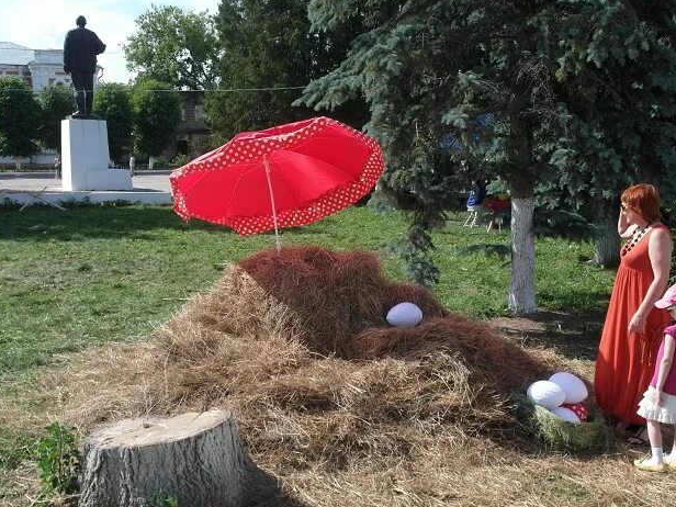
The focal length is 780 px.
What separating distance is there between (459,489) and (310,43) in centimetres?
2449

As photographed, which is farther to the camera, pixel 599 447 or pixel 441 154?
pixel 441 154

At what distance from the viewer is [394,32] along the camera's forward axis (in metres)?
7.51

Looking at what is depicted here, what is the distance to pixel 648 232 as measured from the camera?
16.3 feet

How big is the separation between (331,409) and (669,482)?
2.02 metres

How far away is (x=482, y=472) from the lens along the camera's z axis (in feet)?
15.1

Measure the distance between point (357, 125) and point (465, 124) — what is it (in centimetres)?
1924

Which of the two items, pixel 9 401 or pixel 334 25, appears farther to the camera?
pixel 334 25

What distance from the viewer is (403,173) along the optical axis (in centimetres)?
780

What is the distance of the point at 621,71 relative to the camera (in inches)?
309

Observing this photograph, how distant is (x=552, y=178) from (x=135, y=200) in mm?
15081

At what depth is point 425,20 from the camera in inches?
306

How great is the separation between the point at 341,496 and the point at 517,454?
4.14 ft

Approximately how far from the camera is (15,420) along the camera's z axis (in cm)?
534

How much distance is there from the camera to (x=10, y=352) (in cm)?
705

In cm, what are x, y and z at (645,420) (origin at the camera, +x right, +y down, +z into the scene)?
(202, 110, 517)

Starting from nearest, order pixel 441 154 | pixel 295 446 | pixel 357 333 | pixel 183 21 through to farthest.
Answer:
pixel 295 446
pixel 357 333
pixel 441 154
pixel 183 21

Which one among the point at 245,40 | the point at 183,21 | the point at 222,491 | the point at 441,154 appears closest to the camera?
the point at 222,491

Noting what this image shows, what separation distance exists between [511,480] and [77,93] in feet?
70.1

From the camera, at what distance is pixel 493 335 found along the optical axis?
5.81m

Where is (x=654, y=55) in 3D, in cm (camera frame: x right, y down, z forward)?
(288, -180, 730)

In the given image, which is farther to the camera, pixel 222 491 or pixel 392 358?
pixel 392 358

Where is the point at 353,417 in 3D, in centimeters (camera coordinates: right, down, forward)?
(10, 102, 482)
